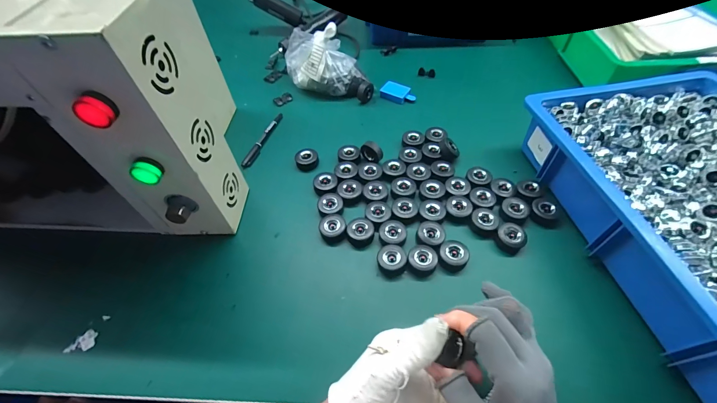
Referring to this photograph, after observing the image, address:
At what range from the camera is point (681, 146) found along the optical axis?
408 millimetres

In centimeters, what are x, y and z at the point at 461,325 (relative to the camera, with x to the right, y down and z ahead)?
(8.7, 10.4, 26.2)

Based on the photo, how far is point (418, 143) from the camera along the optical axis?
20.69 inches

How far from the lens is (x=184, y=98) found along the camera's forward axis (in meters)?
0.320

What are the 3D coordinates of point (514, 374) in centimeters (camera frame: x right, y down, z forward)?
(11.6, 12.8, 23.2)

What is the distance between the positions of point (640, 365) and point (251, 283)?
455 mm

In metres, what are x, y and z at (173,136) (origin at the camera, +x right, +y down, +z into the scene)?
(-0.179, -0.063, 0.302)

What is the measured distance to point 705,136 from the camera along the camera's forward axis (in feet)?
1.339

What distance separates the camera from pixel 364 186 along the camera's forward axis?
470 mm

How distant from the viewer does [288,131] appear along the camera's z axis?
1.868ft

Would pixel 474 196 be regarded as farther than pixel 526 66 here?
No

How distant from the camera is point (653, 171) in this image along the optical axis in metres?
0.404

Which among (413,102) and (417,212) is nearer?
(417,212)

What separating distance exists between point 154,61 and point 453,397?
0.382 meters

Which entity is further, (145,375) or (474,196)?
(474,196)

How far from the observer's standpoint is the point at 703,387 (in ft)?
0.970

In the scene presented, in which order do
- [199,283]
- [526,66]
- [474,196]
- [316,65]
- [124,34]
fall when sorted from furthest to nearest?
[526,66], [316,65], [474,196], [199,283], [124,34]

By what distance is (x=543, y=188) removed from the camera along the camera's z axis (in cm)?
46.0

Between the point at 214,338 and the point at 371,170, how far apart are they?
30.7cm

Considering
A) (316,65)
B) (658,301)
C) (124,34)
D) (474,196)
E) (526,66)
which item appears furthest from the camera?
(526,66)

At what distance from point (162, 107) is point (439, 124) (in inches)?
17.42

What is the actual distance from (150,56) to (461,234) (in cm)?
40.5

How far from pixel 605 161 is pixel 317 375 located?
0.455 meters
